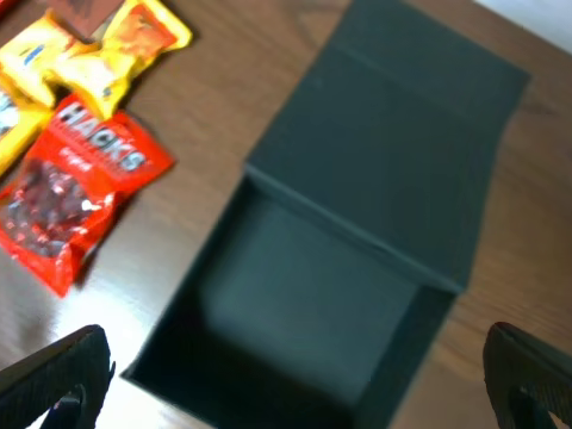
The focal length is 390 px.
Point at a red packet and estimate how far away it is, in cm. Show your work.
Position in the image: (94, 160)
Edge pixels: (15, 258), (130, 116)
Size in pixels = √((130 − 15)² + (258 − 116)²) = 183 px
Actual size ≈ 16.2 cm
Distance = focal length × actual size ÷ size in pixels = 390 × 16.2 ÷ 183 = 34.5 cm
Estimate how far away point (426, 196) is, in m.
0.331
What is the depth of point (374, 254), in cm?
35.0
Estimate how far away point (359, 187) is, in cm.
31.5
